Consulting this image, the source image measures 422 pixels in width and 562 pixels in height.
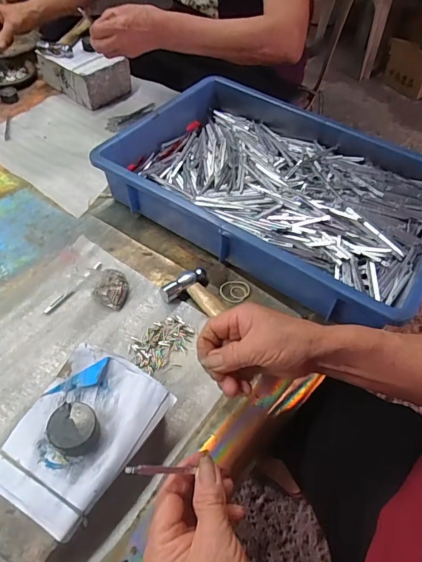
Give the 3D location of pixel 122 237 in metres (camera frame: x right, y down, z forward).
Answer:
(-0.119, -0.058, 0.529)

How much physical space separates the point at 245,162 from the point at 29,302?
34.9 cm

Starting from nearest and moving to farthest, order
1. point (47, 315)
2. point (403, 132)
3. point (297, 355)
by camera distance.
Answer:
1. point (297, 355)
2. point (47, 315)
3. point (403, 132)

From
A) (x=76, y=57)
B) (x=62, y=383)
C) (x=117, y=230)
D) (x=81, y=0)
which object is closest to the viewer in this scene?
(x=62, y=383)

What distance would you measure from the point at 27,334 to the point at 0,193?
0.251 metres

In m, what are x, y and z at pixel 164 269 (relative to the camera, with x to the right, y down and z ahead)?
(-0.058, -0.014, 0.499)

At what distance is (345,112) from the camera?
1.604m

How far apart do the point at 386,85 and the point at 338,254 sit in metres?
1.622

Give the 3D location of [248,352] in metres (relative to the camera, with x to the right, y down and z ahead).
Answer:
(0.031, 0.059, 0.329)

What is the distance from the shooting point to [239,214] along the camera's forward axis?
50.8 cm

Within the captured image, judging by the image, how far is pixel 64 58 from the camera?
2.230 ft

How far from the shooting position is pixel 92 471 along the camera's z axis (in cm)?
31.6

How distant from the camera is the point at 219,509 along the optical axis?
10.55 inches

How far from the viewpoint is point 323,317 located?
0.461 meters

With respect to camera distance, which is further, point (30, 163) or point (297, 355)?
point (30, 163)

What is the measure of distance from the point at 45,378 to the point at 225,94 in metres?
0.506

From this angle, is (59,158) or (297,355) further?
(59,158)

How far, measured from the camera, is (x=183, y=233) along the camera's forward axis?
52.4 centimetres

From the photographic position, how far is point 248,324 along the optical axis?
339 millimetres

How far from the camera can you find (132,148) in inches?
22.16

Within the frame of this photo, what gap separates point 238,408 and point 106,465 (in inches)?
5.44

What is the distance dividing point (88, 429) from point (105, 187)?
14.29 inches
